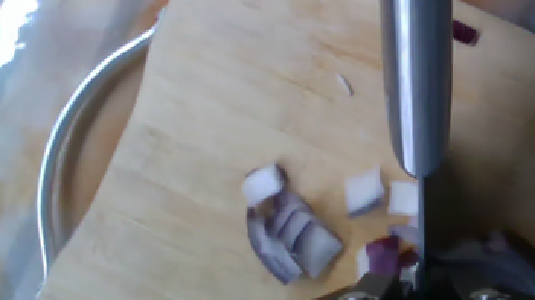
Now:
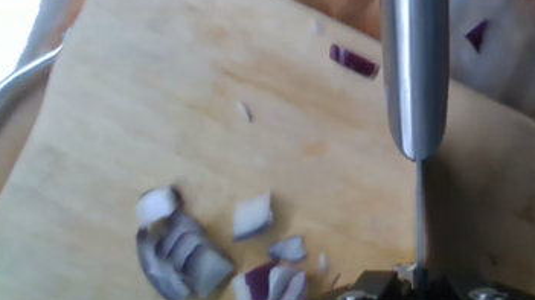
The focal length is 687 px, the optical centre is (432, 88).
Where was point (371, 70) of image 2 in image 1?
[470, 37]
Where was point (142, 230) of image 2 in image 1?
[250, 210]
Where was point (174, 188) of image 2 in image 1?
[279, 165]
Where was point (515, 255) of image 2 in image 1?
out of view
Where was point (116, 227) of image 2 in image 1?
[222, 208]
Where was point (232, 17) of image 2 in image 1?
out of view
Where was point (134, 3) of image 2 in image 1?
out of view
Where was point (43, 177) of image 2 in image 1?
[146, 160]
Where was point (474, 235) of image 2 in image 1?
out of view
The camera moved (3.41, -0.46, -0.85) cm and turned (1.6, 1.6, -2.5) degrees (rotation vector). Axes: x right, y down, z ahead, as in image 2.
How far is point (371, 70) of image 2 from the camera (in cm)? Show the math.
In image 1: (470, 37)
Lens distortion: small
Corrected for the turn = (470, 37) rotated by (-1.6, -1.6, 2.5) degrees = (453, 58)
Parallax in x = 453 - 371 = 82 px
Pixels from centre = 453 - 432 = 21 px
Depth = (focal length · move right - pixels from centre · move ahead) / parallax = (687 · 3.41 - 21 · (-0.85)) / 82 = (2342.67 - (-17.85)) / 82 = 2360.52 / 82 = 28.8 cm
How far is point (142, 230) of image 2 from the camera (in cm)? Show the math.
In image 1: (250, 210)
Lens distortion: small
Corrected for the turn = (250, 210) rotated by (-1.6, -1.6, 2.5) degrees = (223, 222)
Parallax in x = 223 - 142 = 81 px
Pixels from centre = 223 - 432 = -209 px
Depth = (focal length · move right - pixels from centre · move ahead) / parallax = (687 · 3.41 - (-209) · (-0.85)) / 81 = (2342.67 - 177.65) / 81 = 2165.02 / 81 = 26.7 cm
